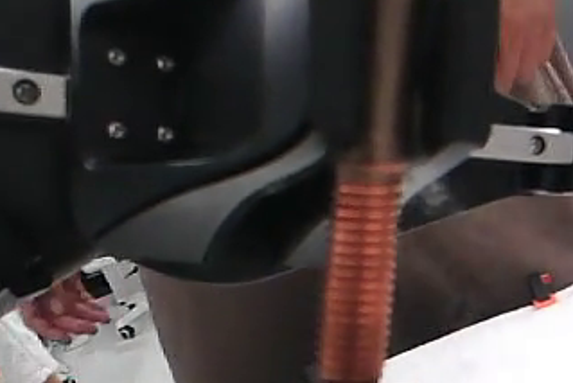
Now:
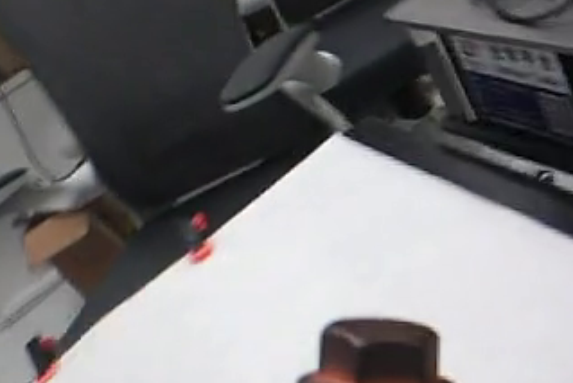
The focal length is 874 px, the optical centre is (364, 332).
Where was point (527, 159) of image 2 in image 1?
out of view
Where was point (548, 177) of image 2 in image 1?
out of view
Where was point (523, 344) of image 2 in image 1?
out of view
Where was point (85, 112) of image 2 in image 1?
hidden
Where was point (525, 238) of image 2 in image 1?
out of view
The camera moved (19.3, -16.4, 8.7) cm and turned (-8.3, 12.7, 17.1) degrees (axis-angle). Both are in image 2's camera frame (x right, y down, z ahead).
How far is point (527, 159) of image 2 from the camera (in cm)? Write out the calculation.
In image 1: out of view, so can't triangulate
Depth by eye: about 54.9 cm
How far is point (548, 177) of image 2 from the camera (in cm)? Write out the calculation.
In image 1: out of view, so can't triangulate
Depth by eye: about 50.2 cm
